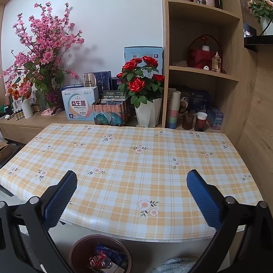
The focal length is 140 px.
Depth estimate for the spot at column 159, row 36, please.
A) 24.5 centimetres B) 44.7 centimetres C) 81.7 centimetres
C)
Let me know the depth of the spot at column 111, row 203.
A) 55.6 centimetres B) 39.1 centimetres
B)
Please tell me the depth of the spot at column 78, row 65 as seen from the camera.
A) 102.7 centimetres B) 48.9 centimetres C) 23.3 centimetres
A)
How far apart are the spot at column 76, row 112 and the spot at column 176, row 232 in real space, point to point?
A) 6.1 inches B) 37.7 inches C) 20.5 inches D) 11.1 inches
B)
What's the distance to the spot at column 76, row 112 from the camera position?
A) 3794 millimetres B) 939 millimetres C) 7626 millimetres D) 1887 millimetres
B)
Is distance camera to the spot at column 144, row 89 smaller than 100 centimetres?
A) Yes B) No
A)
